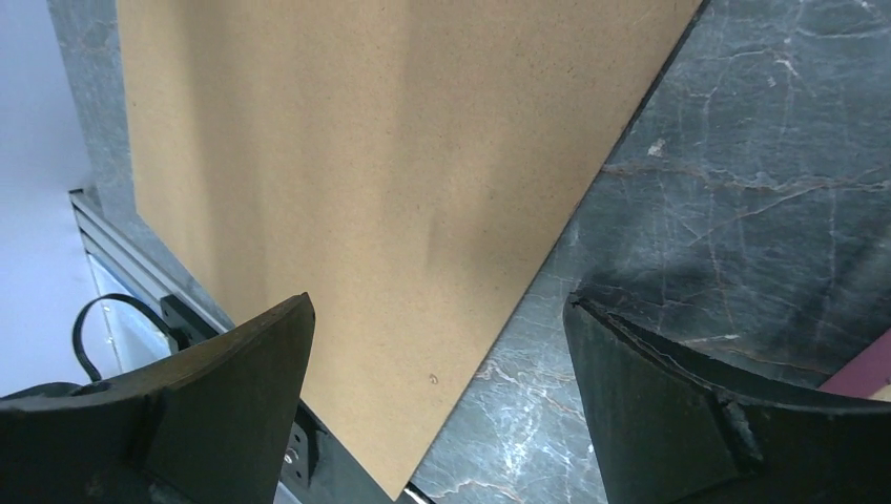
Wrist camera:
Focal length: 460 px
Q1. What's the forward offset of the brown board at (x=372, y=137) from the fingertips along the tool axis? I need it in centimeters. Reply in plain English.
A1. 7.1 centimeters forward.

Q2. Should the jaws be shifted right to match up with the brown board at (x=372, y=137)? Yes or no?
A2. No

